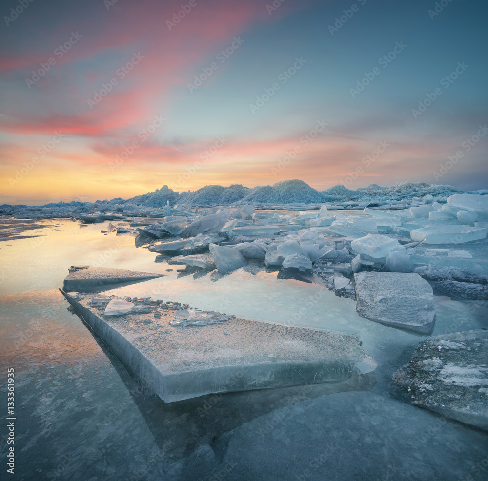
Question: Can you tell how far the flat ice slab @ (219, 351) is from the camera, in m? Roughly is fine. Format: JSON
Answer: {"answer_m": 2.1}

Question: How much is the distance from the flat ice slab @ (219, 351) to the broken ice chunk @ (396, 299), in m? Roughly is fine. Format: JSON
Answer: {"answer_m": 1.8}

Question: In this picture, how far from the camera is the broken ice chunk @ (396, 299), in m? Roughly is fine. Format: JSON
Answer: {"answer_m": 3.0}

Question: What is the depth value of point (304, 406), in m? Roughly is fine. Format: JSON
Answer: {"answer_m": 1.8}

